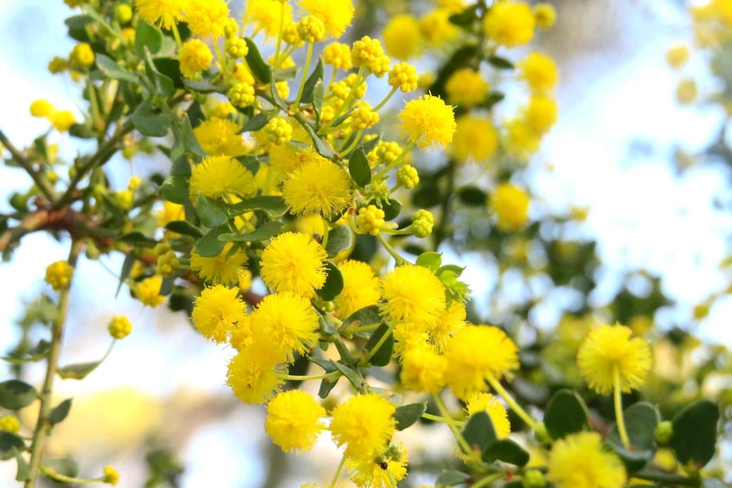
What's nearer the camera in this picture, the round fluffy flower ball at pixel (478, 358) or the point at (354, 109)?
The round fluffy flower ball at pixel (478, 358), it seems.
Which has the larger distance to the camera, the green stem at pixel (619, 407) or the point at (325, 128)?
It's the point at (325, 128).
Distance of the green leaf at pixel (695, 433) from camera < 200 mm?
Yes
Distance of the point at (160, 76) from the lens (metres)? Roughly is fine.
Around 0.20 m.
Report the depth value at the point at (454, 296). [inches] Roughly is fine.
Looks like 7 in.
